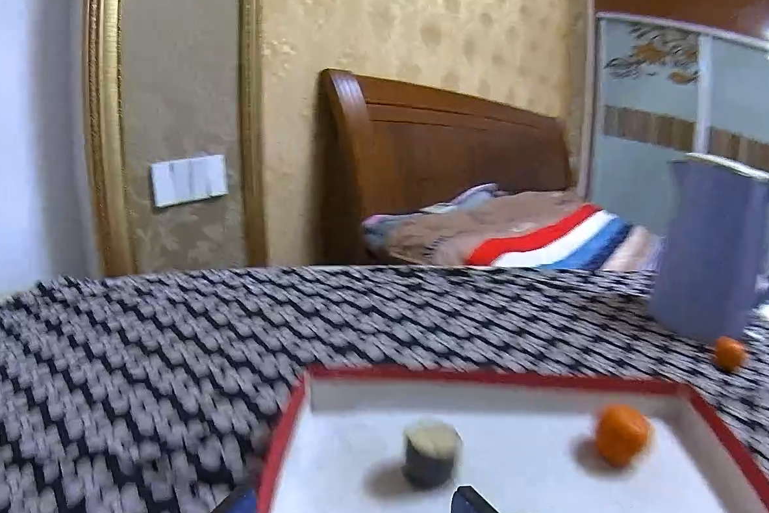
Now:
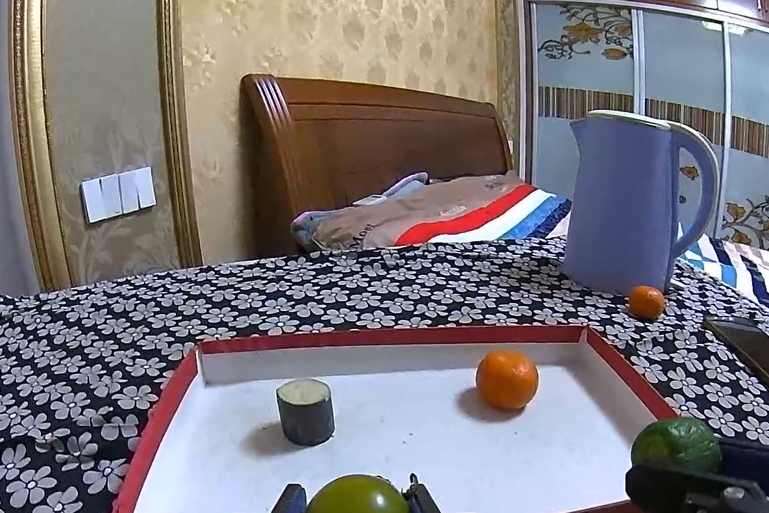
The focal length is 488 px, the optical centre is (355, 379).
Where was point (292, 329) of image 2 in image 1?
[393, 353]
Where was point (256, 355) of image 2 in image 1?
[369, 385]
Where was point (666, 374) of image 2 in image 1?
[748, 434]
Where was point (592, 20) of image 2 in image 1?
[660, 42]
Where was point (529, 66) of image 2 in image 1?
[594, 83]
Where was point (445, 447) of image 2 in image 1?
[563, 502]
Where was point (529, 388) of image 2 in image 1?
[640, 446]
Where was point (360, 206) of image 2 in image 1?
[429, 214]
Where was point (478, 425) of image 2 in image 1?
[589, 478]
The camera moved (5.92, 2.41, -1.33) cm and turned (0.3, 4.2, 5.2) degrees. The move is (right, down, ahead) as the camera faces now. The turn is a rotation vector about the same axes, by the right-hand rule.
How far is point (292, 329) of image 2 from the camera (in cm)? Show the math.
In image 1: (393, 353)
Lens distortion: small
With the camera's turn undone = (393, 353) rotated by (-0.3, -4.2, -5.2) degrees = (355, 354)
Parallax in x = 355 - 292 = 63 px
Pixels from centre = 355 - 355 = 0 px
Depth = (focal length × move right - pixels from centre × move ahead) / parallax = (488 × 5.92 - 0 × (-1.33)) / 63 = (2888.96 - 0) / 63 = 2888.96 / 63 = 45.9 cm
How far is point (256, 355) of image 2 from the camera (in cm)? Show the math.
In image 1: (369, 385)
Lens distortion: small
With the camera's turn undone = (369, 385) rotated by (-0.3, -4.2, -5.2) degrees = (334, 388)
Parallax in x = 334 - 256 = 78 px
Pixels from centre = 334 - 355 = -21 px
Depth = (focal length × move right - pixels from centre × move ahead) / parallax = (488 × 5.92 - (-21) × (-1.33)) / 78 = (2888.96 - 27.93) / 78 = 2861.03 / 78 = 36.7 cm
